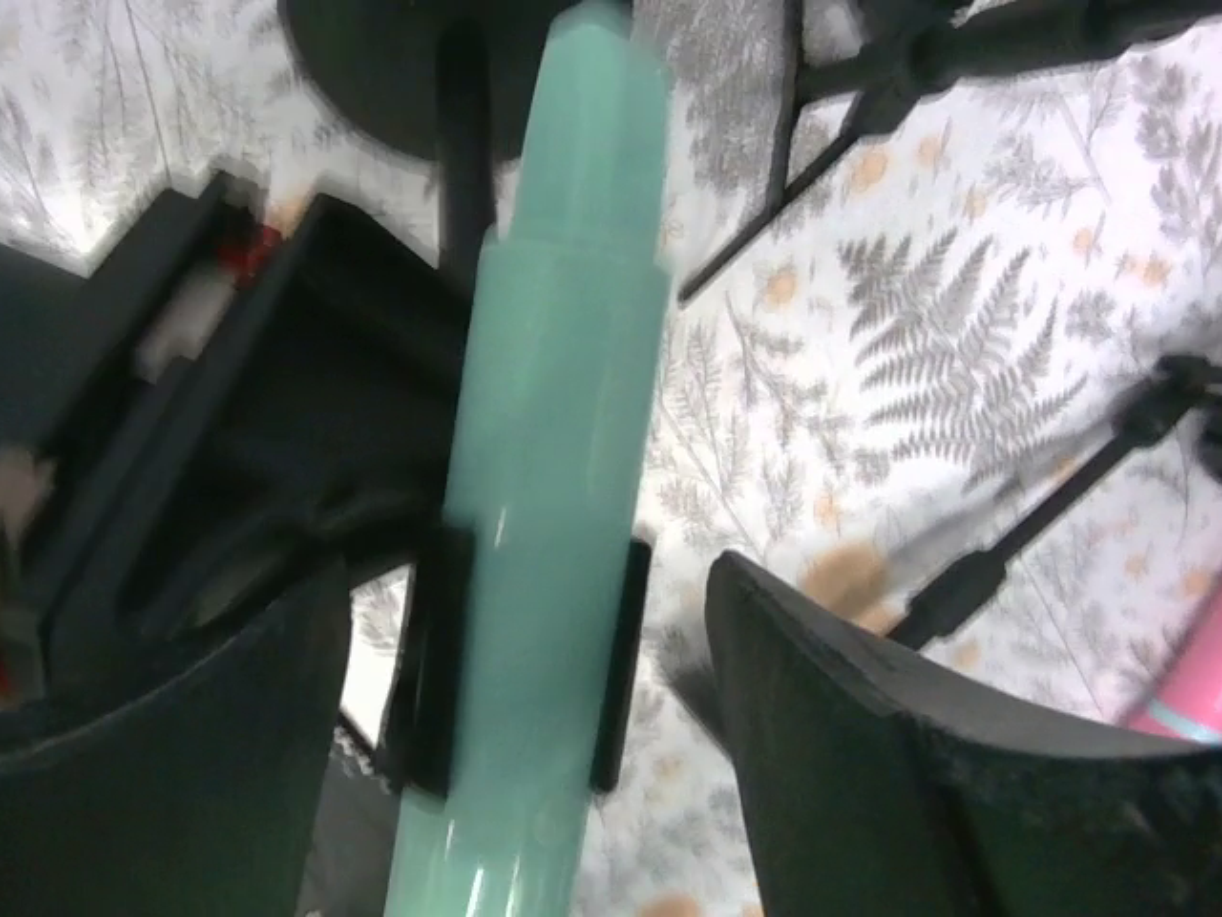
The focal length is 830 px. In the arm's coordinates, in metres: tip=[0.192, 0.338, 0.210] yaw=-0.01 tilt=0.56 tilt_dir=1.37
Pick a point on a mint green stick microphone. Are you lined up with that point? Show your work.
Mint green stick microphone: pixel (571, 300)
Where the gripper would land: (526, 569)
Error right in the picture ≈ 0.007 m
Error up in the picture ≈ 0.049 m
Picture right, in the arm's axes = (cos(yaw), sin(yaw)) = (cos(-0.01), sin(-0.01)) = (1.000, -0.010)
Picture up, in the arm's axes = (-sin(yaw), cos(yaw)) = (0.010, 1.000)
Move = error right · picture right + error up · picture up = 0.007 · (1.000, -0.010) + 0.049 · (0.010, 1.000) = (0.007, 0.049) m
Goal = tip + move = (0.192, 0.338) + (0.007, 0.049) = (0.199, 0.387) m
Distance to move = √(0.007² + 0.049²) = 0.049 m
Lined up (within 0.02 m)? 0.049 ≥ 0.02, so no
